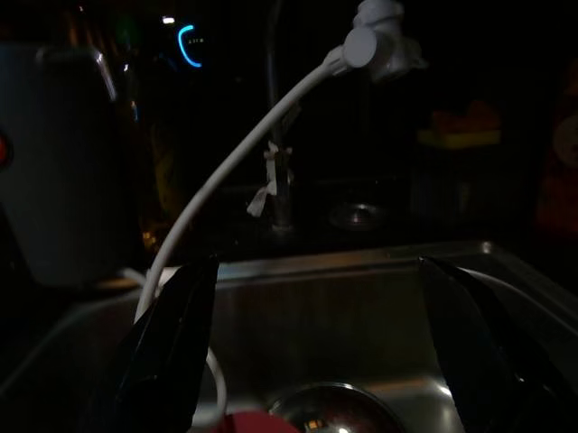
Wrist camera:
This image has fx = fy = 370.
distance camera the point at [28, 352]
336 mm.
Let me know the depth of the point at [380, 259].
446 mm.
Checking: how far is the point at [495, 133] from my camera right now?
445 mm.
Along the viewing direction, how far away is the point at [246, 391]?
445 mm.
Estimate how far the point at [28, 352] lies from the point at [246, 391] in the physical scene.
237 mm.
